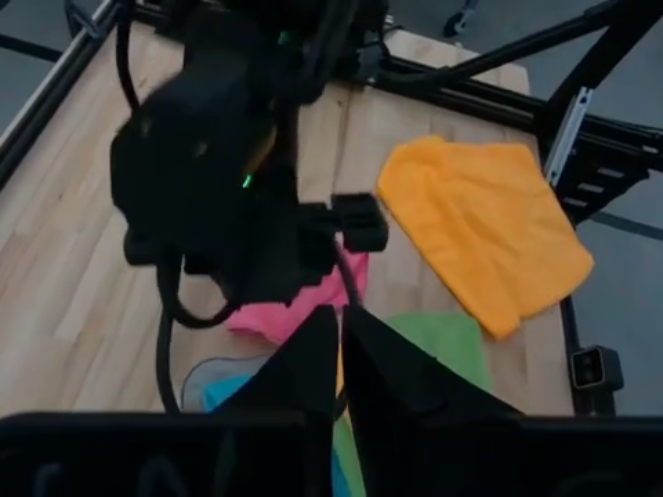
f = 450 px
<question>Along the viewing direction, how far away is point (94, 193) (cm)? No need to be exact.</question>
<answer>Somewhere near 53 cm.</answer>
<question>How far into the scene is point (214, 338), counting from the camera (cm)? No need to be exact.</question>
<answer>48 cm from the camera.</answer>
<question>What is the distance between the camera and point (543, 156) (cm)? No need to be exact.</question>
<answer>Close to 76 cm.</answer>
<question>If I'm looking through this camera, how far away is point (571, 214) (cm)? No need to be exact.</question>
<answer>Somewhere near 91 cm.</answer>
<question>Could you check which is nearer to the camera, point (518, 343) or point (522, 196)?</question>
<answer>That would be point (518, 343).</answer>
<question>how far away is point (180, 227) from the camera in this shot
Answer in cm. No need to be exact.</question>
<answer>The depth is 21 cm.</answer>
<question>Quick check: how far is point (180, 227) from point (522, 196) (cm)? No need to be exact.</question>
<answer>Around 62 cm.</answer>
